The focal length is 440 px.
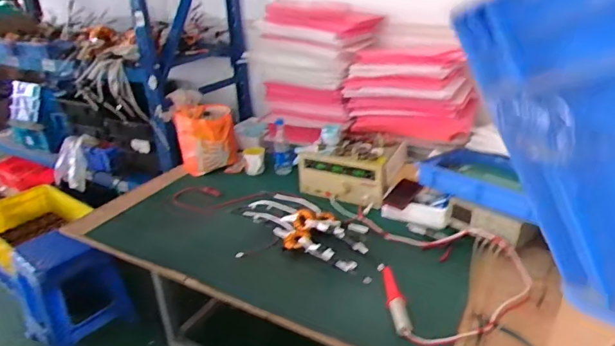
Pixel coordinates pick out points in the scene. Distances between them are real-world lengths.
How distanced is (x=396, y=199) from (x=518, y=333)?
551 mm

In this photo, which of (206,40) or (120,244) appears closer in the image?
(120,244)

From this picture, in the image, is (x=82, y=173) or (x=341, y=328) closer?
(x=341, y=328)

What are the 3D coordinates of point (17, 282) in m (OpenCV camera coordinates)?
(-1.071, 0.405, 1.624)

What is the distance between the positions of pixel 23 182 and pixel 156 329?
1142mm

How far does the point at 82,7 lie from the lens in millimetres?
2352

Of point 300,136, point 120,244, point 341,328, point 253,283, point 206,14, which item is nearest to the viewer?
point 341,328

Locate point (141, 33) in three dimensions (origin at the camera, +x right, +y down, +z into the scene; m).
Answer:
(-0.705, -0.593, 1.875)

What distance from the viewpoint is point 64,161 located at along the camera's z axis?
210.1 centimetres

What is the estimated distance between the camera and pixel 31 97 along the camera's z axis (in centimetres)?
213.0

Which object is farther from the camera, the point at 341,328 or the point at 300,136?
the point at 300,136

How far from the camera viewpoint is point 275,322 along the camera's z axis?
1.091 meters

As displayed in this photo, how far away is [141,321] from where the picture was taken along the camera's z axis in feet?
5.963

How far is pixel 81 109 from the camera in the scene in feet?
6.673

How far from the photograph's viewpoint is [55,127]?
2.255m

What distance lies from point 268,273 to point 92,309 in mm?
881

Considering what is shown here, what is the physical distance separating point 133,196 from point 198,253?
341 millimetres

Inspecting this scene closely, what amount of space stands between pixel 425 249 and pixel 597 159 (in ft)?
3.727

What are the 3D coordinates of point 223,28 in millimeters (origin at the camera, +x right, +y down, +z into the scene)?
(-444, -764, 2329)

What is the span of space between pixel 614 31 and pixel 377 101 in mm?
1484

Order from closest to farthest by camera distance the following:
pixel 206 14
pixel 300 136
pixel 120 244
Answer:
1. pixel 120 244
2. pixel 300 136
3. pixel 206 14

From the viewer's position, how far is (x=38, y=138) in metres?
2.099

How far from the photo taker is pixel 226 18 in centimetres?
232.0
